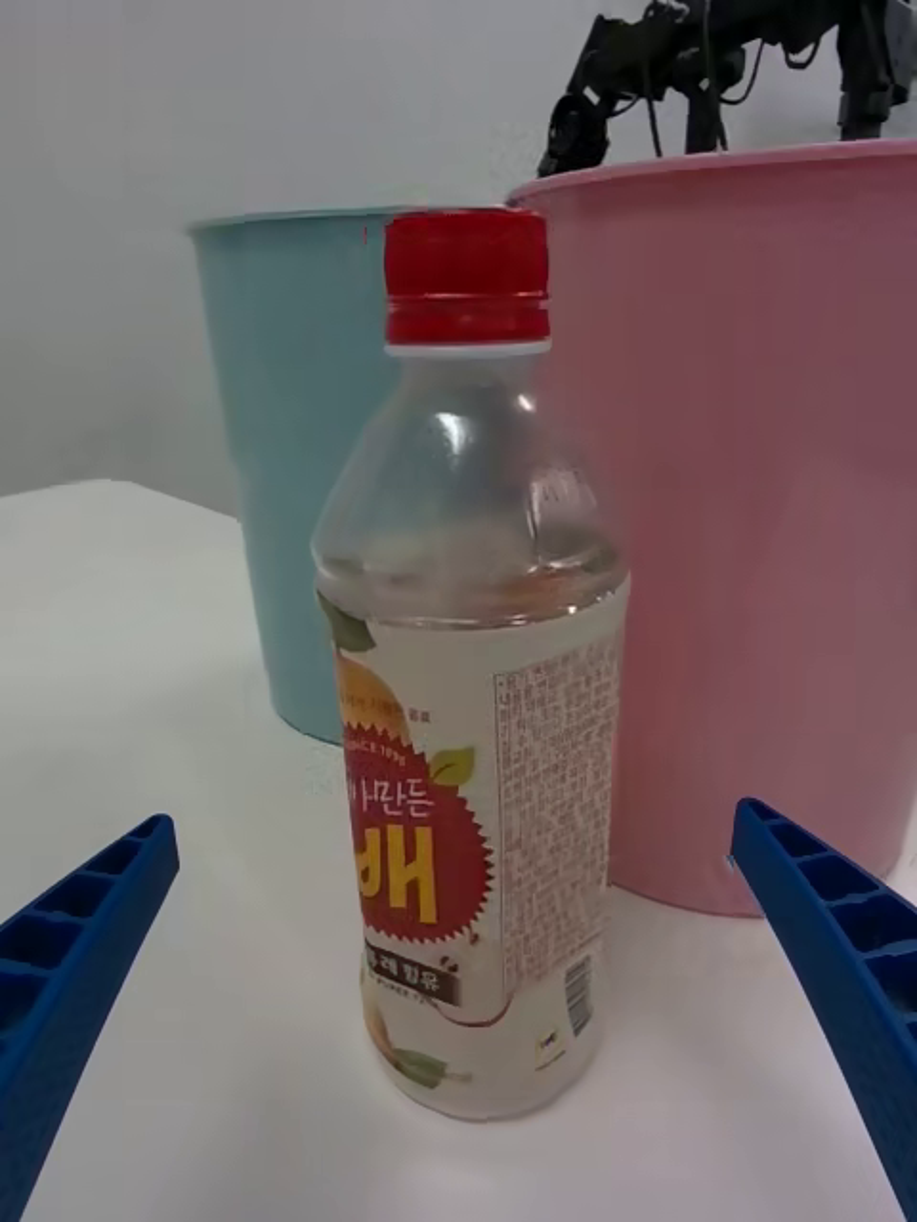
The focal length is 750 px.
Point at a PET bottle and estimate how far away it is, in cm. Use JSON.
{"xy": [474, 726], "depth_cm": 14.3}
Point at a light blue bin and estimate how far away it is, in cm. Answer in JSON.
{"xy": [285, 457], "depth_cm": 29.4}
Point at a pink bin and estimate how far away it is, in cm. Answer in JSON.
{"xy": [765, 514], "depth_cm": 19.0}
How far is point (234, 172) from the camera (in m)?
1.401
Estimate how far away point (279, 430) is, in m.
0.290
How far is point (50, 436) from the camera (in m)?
1.302
